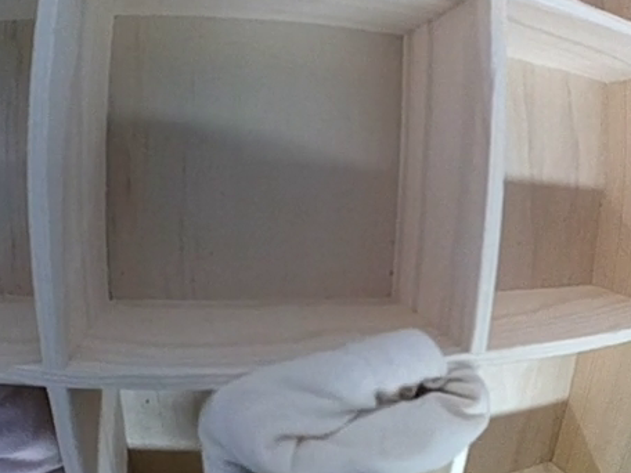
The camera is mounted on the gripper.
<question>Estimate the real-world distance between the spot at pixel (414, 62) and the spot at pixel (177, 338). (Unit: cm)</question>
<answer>That's roughly 9.5 centimetres.</answer>
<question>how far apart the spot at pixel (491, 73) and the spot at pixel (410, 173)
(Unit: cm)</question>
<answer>Roughly 4.4 centimetres.</answer>
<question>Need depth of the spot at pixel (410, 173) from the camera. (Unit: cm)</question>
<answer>Roughly 12.7 centimetres.</answer>
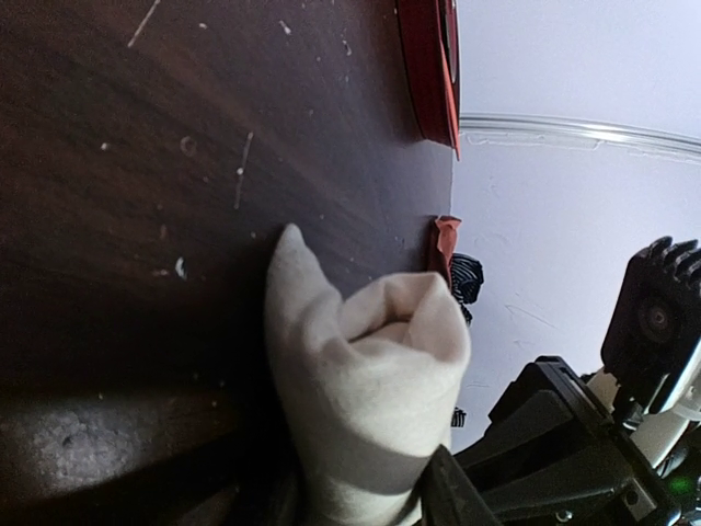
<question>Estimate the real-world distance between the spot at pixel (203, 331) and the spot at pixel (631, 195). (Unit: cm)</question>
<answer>That's roughly 88.7 centimetres.</answer>
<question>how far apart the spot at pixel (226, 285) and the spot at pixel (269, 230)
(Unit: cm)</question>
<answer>Roughly 2.1 centimetres.</answer>
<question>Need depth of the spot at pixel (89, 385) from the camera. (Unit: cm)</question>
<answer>Roughly 4.1 centimetres.</answer>
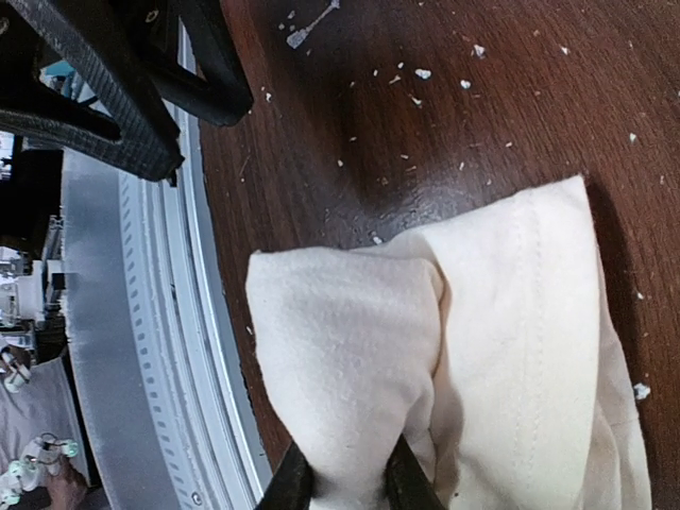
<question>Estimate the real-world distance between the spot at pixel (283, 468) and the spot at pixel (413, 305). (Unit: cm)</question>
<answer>That's roughly 5.0 centimetres.</answer>
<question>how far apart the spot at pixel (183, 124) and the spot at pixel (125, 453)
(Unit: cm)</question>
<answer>Roughly 34.7 centimetres.</answer>
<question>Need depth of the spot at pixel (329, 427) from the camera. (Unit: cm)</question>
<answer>Roughly 7.4 centimetres.</answer>
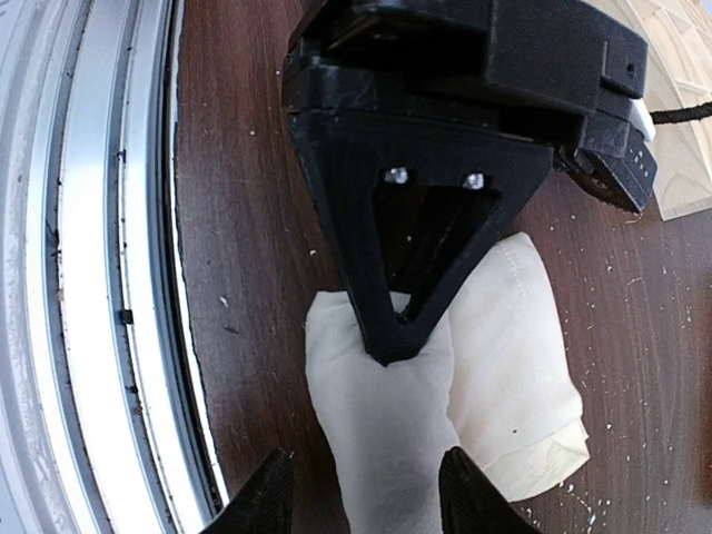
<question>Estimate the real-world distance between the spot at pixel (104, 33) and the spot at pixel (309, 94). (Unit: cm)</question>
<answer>That's roughly 15.2 centimetres.</answer>
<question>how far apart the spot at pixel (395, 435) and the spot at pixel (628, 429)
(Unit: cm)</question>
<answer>Roughly 17.0 centimetres.</answer>
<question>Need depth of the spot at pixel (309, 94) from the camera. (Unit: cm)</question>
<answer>Roughly 6.8 centimetres.</answer>
